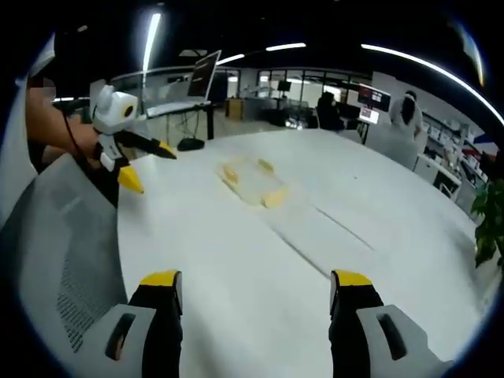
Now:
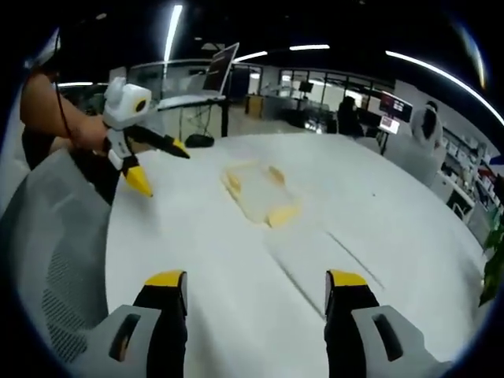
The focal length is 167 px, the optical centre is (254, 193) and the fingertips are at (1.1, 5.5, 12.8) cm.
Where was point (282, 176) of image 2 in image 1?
[271, 167]
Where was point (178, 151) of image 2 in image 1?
[165, 153]
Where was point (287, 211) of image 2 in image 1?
[280, 195]
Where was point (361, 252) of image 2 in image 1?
[353, 224]
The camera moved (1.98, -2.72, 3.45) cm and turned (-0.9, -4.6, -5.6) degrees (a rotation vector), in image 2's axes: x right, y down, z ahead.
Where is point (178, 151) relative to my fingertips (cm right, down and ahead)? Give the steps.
Match in image 1: (165, 153)
Lens distortion: too large to triangulate
Estimated depth ≈ 27.5 cm
Right of the camera ≈ -13.9 cm
Down from the camera ≈ -7.7 cm
From the fingertips = (right, down, depth) - fingertips = (-13.9, -7.7, 27.5) - (1.1, 5.5, 12.8) = (-15.0, -13.2, 14.7) cm
Would closing now pinch that exact spot? no
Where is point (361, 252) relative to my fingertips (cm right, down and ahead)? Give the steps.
Match in image 1: (353, 224)
Lens distortion: too large to triangulate
Estimated depth ≈ 22.2 cm
Right of the camera ≈ 17.6 cm
Down from the camera ≈ 9.7 cm
From the fingertips = (right, down, depth) - fingertips = (17.6, 9.7, 22.2) - (1.1, 5.5, 12.8) = (16.5, 4.2, 9.4) cm
Would closing now pinch that exact spot? no
